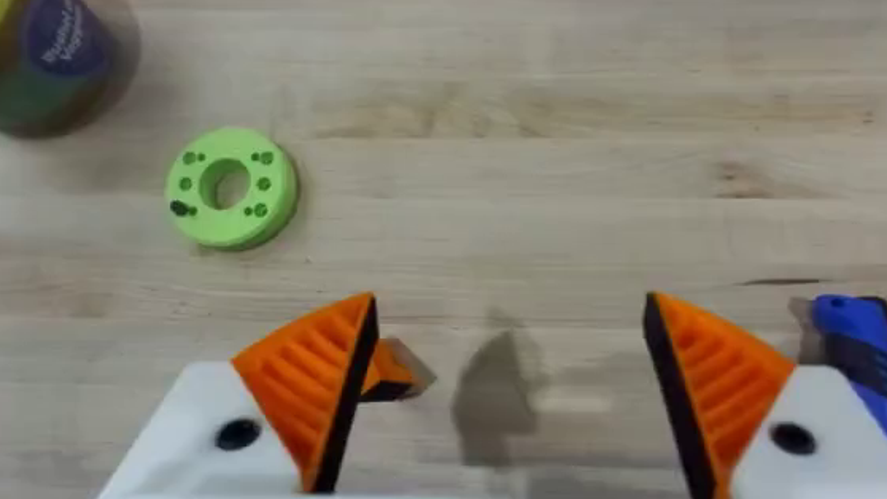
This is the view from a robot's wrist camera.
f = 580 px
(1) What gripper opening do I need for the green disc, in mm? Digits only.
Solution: 91
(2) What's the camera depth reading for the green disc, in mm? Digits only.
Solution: 412
